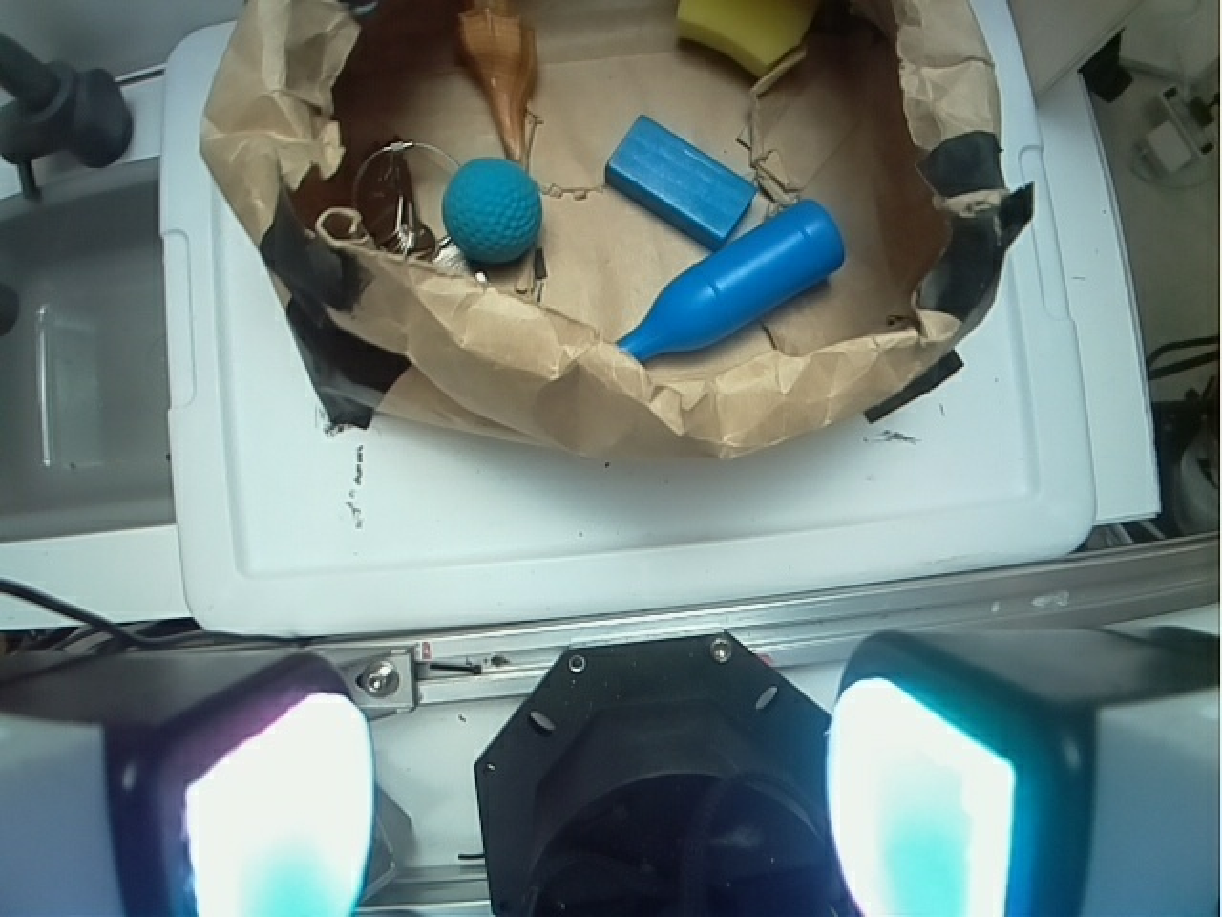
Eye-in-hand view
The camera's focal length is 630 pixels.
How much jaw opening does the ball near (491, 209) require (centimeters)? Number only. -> 4.1
